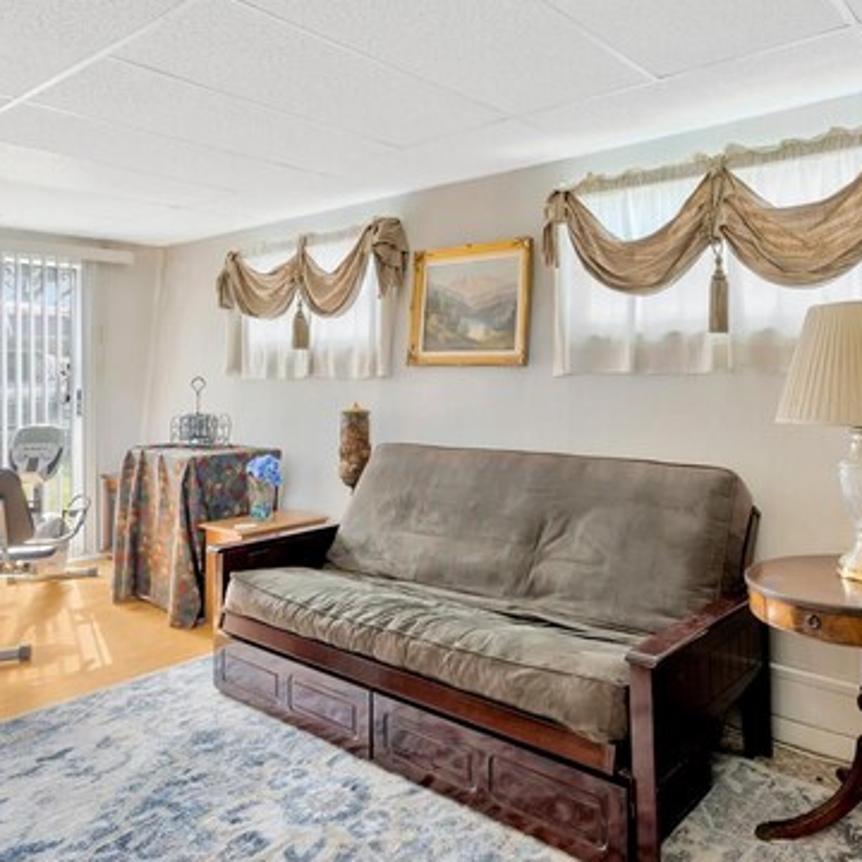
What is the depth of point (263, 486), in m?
4.035
